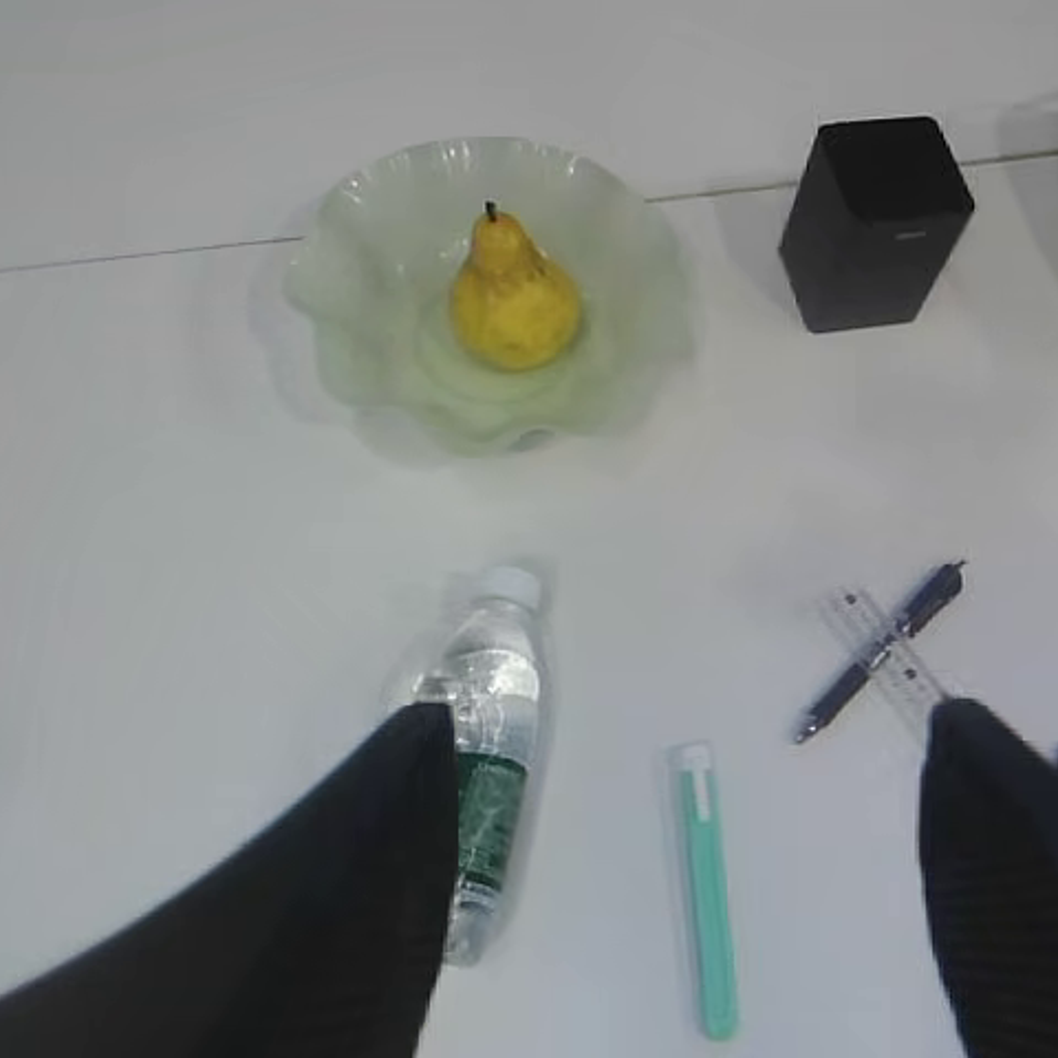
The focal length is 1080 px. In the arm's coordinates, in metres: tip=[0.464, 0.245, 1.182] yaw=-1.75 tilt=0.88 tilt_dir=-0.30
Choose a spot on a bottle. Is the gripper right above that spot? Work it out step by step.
Bottle: pixel (490, 666)
Going straight down, the gripper lands at: (533, 1015)
Offset right in the picture ≈ -0.033 m
Offset up in the picture ≈ 0.141 m
Picture right, in the arm's axes = (cos(yaw), sin(yaw)) = (cos(-1.75), sin(-1.75)) = (-0.178, -0.984)
Picture up, in the arm's axes = (-sin(yaw), cos(yaw)) = (0.984, -0.178)
Move = offset right * picture right + offset up * picture up = -0.033 * (-0.178, -0.984) + 0.141 * (0.984, -0.178) = (0.145, 0.007) m
Target = tip + move = (0.464, 0.245) + (0.145, 0.007) = (0.609, 0.252) m
Length of the move = sqrt(0.145^2 + 0.007^2) = 0.145 m
Lined up (within 0.02 m)? 0.145 >= 0.02, so no
